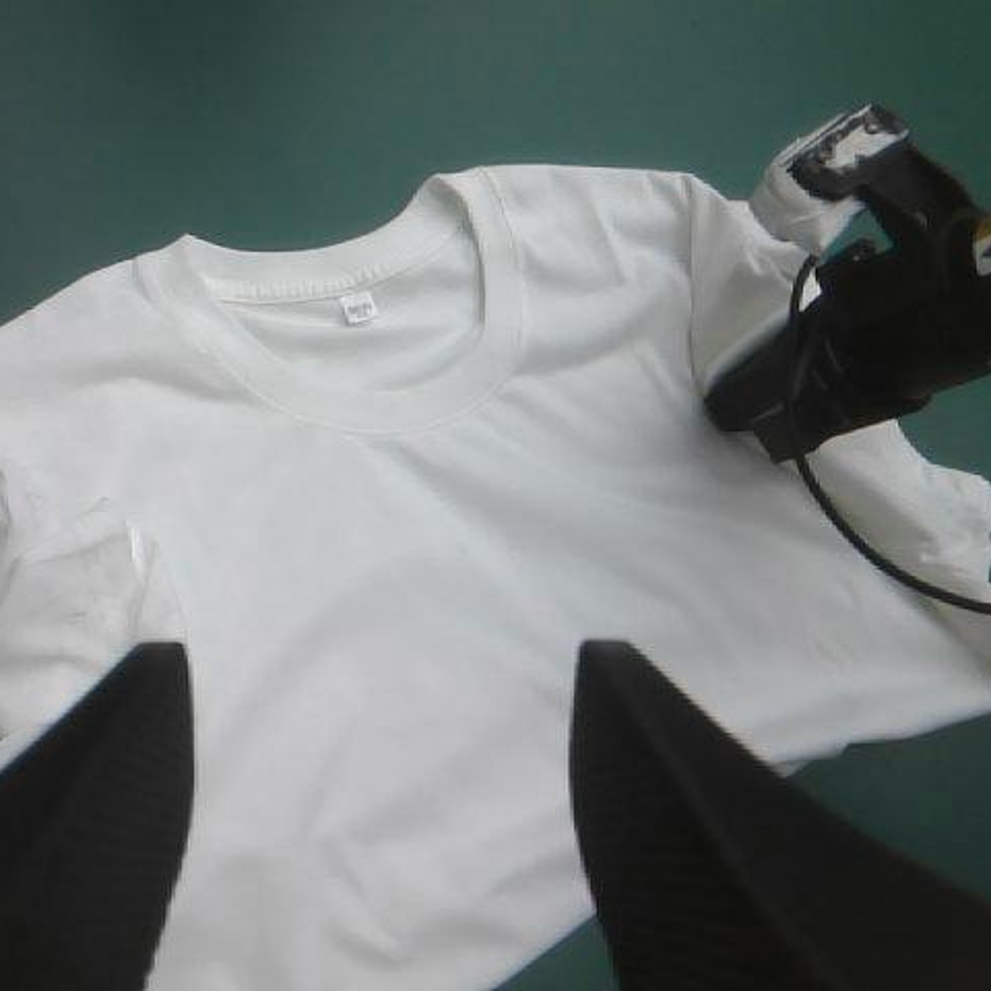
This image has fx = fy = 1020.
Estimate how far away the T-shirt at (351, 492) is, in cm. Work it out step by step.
Real size: about 33.5 cm
Opposite edges: (219, 246), (581, 921)
Size in the image = sqrt((581 - 219)^2 + (921 - 246)^2) = 766 px
Depth = focal length * real size / size in the image = 1020 * 33.5 / 766 = 44.6 cm
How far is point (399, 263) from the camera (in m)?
0.505
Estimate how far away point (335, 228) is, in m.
0.507
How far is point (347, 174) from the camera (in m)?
0.520
